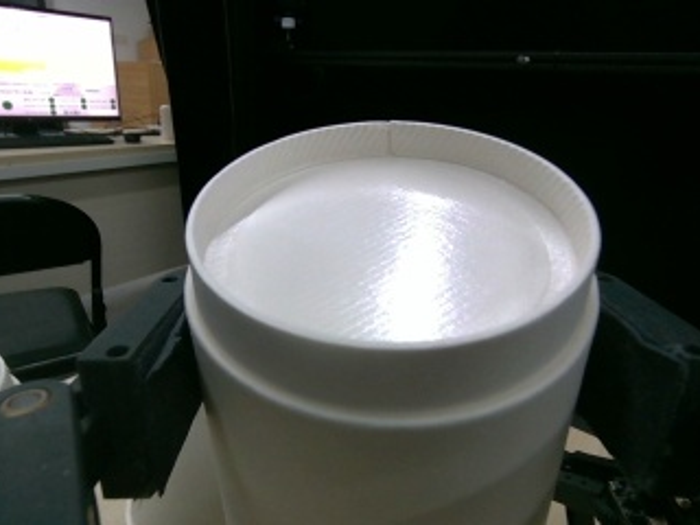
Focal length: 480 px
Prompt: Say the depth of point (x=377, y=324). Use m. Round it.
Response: 0.07 m, roughly.

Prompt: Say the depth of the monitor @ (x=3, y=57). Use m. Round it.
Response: 1.48 m, roughly.

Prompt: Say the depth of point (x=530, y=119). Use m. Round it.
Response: 1.10 m, roughly.

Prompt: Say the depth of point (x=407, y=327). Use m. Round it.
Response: 0.07 m, roughly.

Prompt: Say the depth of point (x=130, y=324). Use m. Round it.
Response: 0.08 m, roughly.

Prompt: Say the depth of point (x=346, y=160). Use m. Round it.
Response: 0.11 m, roughly.

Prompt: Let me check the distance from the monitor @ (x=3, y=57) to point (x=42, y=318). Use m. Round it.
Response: Close to 0.96 m.

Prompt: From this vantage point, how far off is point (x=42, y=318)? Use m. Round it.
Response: Estimated at 1.10 m.

